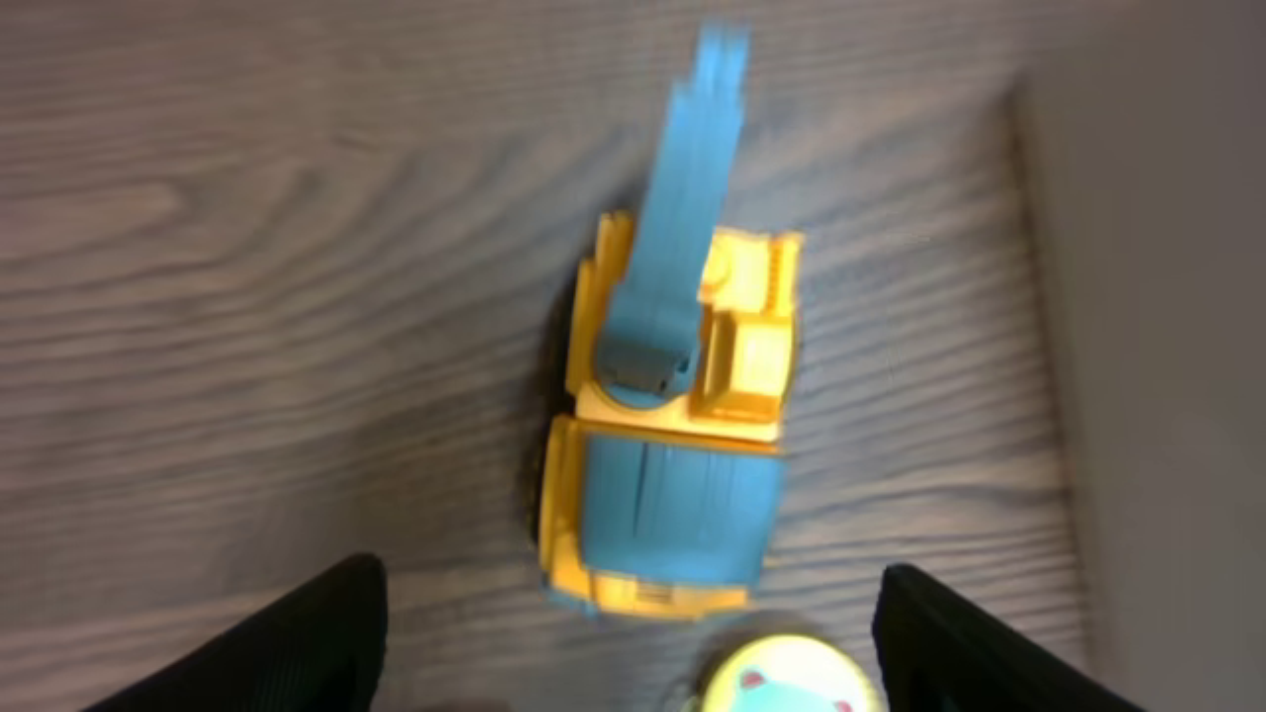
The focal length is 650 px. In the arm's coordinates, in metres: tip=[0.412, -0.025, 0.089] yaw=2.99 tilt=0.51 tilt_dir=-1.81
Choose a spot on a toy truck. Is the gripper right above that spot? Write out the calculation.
Toy truck: pixel (661, 485)
Where the gripper would land: (623, 539)
Offset right in the image ≈ 0.007 m
Offset up in the image ≈ 0.011 m
Image right, in the arm's axes = (cos(yaw), sin(yaw)) = (cos(2.99), sin(2.99)) = (-0.989, 0.151)
Image up, in the arm's axes = (-sin(yaw), cos(yaw)) = (-0.151, -0.989)
Move = offset right × image right + offset up × image up = 0.007 × (-0.989, 0.151) + 0.011 × (-0.151, -0.989) = (-0.009, -0.010) m
New position = tip + move = (0.412, -0.025) + (-0.009, -0.010) = (0.403, -0.035) m
Distance to move = √((-0.009)² + (-0.010)²) = 0.013 m
Lined up (within 0.02 m)? 0.013 < 0.02, so yes
